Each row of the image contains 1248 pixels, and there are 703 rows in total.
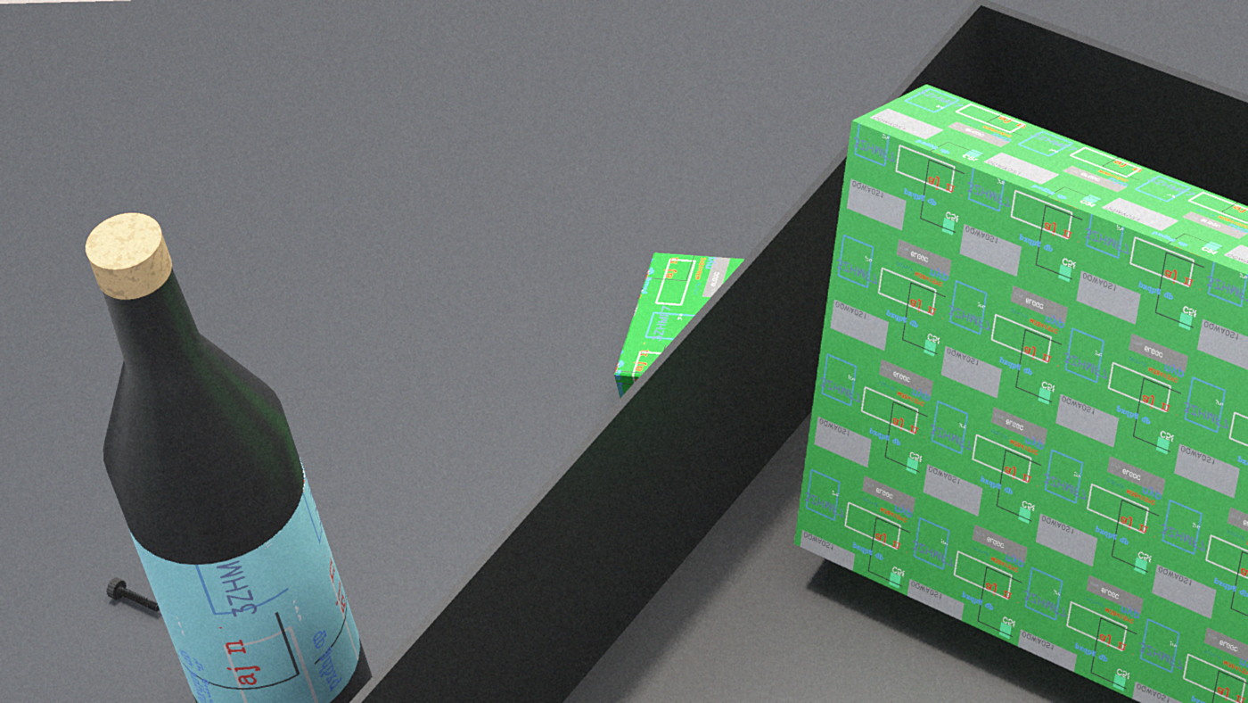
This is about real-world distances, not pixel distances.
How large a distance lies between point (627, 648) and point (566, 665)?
36 millimetres

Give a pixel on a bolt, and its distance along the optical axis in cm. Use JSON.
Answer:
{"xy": [121, 590], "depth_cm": 184.2}

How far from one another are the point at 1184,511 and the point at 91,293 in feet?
1.990

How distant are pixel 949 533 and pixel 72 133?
579 mm

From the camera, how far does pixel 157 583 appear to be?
5.508 feet

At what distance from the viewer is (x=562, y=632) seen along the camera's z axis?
1.737 m

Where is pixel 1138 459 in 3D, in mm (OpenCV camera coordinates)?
(208, 44, 1641)

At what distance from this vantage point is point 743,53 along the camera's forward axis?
202.6cm

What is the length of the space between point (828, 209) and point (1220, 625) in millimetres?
276

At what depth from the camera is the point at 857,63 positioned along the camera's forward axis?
2.008 metres

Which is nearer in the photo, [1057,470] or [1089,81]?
[1057,470]

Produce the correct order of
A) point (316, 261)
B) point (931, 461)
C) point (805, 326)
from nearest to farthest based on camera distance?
1. point (931, 461)
2. point (805, 326)
3. point (316, 261)

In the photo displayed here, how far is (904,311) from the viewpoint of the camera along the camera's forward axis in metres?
1.690

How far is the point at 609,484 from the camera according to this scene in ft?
5.659

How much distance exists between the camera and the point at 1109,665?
5.525ft

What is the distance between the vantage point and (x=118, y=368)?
1.947 metres

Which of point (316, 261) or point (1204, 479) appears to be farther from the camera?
point (316, 261)

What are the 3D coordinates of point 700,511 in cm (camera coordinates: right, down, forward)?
(3.4, 7.1, 179.8)
